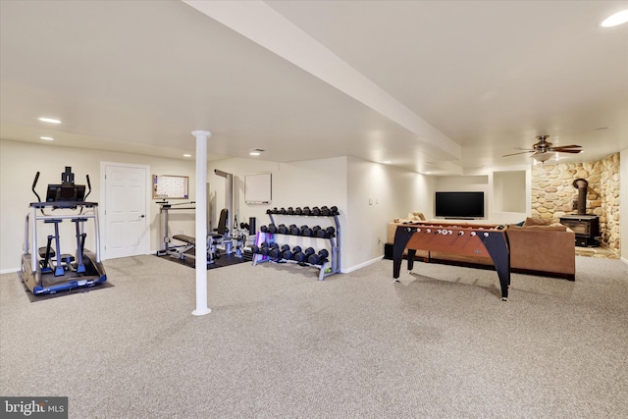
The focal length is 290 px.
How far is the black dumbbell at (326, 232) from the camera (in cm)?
498.0
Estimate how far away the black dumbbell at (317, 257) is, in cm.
480.5
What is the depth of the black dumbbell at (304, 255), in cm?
506.6
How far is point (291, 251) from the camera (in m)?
5.29
